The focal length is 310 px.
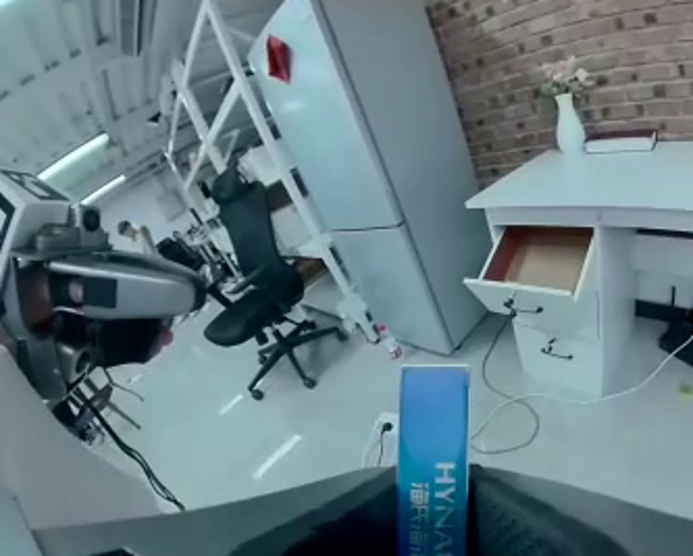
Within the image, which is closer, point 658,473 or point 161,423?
point 658,473

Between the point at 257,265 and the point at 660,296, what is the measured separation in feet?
6.89

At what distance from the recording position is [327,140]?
1205mm

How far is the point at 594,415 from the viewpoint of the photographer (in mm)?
807

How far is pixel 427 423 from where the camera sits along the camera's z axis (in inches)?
3.41

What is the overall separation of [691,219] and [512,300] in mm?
465

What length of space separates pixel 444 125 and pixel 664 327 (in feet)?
4.28

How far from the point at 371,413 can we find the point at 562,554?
4.796 ft

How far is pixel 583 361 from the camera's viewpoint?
0.83 meters

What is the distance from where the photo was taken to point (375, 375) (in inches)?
63.32

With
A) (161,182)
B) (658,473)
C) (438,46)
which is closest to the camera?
(658,473)

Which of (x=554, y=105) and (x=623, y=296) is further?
(x=554, y=105)

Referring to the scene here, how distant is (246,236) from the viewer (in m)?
1.95

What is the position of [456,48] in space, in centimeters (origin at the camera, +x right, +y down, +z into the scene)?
(42.4, -102.5, 119.2)

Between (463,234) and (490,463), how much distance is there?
3.223ft

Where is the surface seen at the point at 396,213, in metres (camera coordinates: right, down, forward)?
(0.180, -0.244, 1.176)

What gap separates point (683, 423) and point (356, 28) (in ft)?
5.75

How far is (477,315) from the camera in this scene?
151.7cm

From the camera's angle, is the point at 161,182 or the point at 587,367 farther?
the point at 161,182

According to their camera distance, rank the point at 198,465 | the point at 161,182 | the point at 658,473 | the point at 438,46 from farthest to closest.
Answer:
the point at 161,182
the point at 198,465
the point at 438,46
the point at 658,473

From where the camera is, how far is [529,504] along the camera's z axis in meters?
0.06

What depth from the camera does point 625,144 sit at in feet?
2.37

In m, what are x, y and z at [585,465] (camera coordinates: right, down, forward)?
(0.715, 0.586, 0.692)
